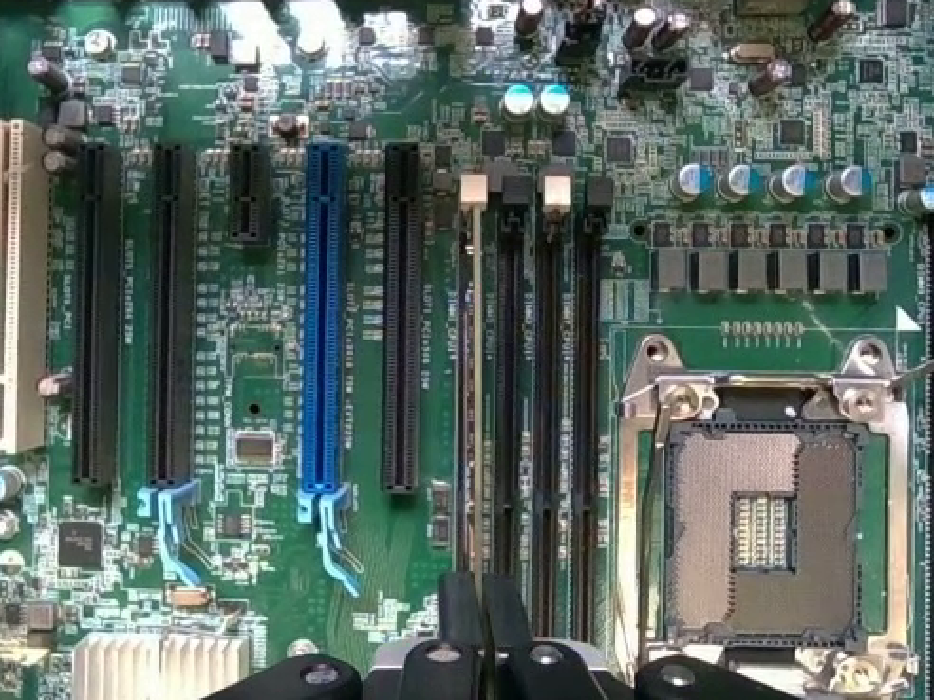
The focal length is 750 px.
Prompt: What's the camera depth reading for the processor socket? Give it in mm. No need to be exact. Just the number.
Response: 195

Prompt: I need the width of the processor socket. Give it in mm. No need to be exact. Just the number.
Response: 49

